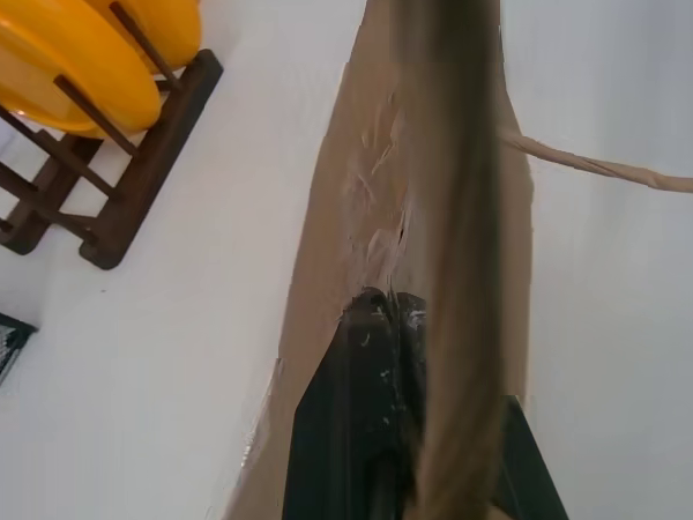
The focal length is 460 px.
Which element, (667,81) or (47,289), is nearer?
(667,81)

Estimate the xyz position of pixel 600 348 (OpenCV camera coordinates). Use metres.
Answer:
(0.113, 0.040, 0.199)

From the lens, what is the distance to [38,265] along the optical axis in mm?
352

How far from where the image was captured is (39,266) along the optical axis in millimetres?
350

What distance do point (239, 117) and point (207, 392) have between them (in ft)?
0.698

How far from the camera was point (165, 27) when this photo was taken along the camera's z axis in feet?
1.105

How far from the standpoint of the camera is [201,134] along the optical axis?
362 millimetres

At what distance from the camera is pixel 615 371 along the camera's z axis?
19.3 centimetres

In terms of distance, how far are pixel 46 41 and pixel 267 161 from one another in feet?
0.468

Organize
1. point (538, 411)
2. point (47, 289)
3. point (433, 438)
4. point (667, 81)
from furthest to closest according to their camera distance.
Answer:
point (47, 289), point (667, 81), point (538, 411), point (433, 438)

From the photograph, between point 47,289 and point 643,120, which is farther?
point 47,289

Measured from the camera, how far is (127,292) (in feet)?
1.019

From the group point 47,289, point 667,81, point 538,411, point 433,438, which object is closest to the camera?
point 433,438

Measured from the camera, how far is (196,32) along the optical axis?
1.169ft

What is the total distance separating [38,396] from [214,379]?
13.1cm

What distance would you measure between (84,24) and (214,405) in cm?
22.7

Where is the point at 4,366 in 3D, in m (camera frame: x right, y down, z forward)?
(-0.235, 0.073, 0.309)

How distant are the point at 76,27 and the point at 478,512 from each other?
30.9 centimetres

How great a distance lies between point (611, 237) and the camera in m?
0.220

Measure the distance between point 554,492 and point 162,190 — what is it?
343mm

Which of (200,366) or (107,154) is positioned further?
(107,154)

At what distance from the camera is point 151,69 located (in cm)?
36.0

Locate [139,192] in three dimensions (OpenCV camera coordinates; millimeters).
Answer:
(-151, -49, 332)
